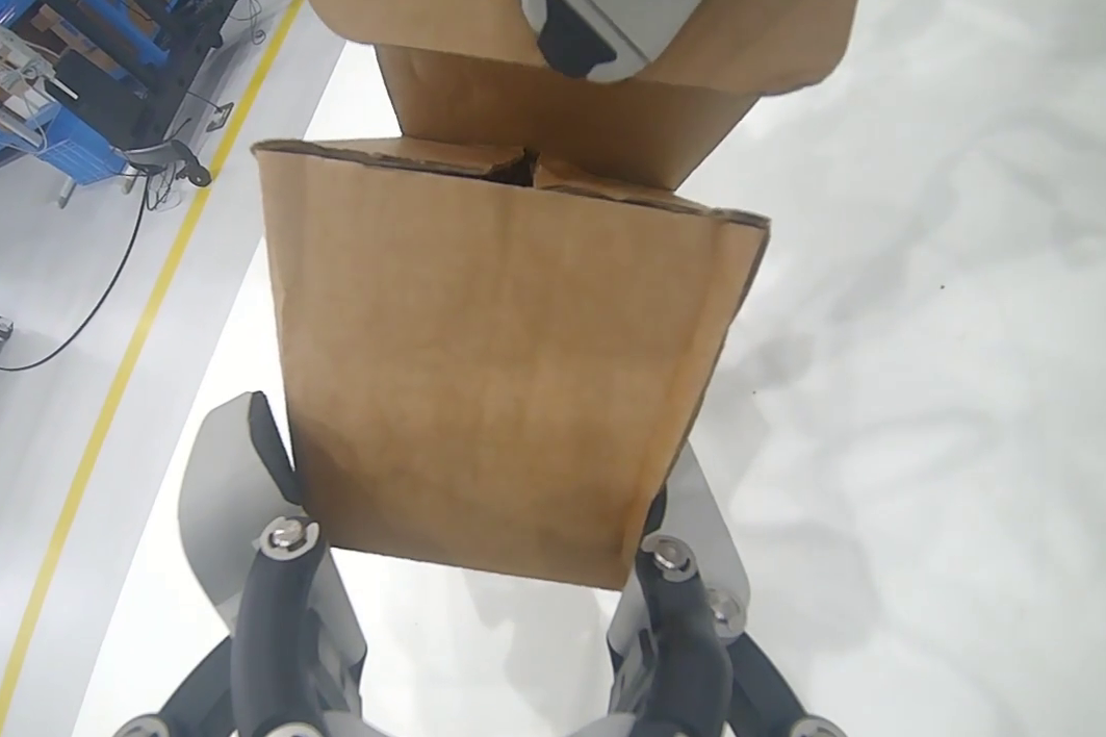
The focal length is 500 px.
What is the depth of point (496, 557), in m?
0.117
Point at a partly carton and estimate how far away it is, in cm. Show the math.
Location: (506, 313)
Opposite edges: (263, 190), (754, 271)
Size in the image = sqrt((754 - 263)^2 + (271 - 190)^2) = 498 px
Physical size ≈ 8.4 cm
Distance = focal length * physical size / size in the image = 500 * 8.4 / 498 = 8.4 cm
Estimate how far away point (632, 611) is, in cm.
8.5
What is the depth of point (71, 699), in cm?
127.3
